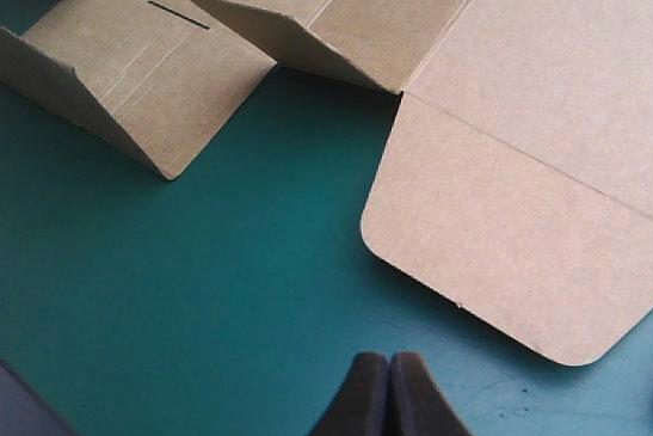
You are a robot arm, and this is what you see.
I need to center on the brown cardboard box at pixel (145, 73). Shift left or right? Tell me briefly. Left!
How much does the wrist need to advance for the fingertips to be even with the brown cardboard box at pixel (145, 73)? Round it. Tell me briefly. Close to 29 centimeters.
To aim straight at the brown cardboard box at pixel (145, 73), how far up or down in the tool frame should the gripper travel? Round it. Tell me briefly. Around 4 centimeters up, I think.
